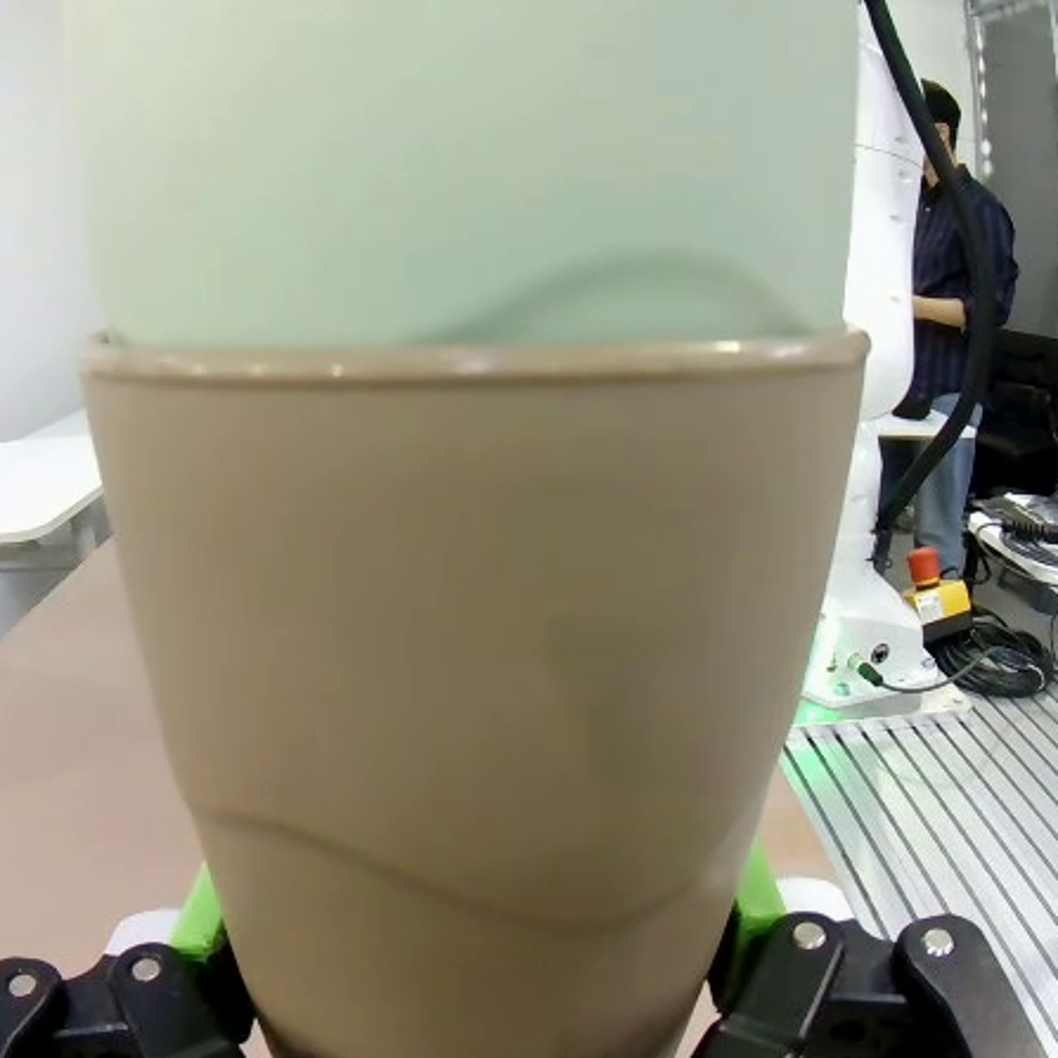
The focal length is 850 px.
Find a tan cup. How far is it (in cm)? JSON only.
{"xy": [476, 604], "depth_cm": 6.3}
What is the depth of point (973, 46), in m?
2.697
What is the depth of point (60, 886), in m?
0.416
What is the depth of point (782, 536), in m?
0.066
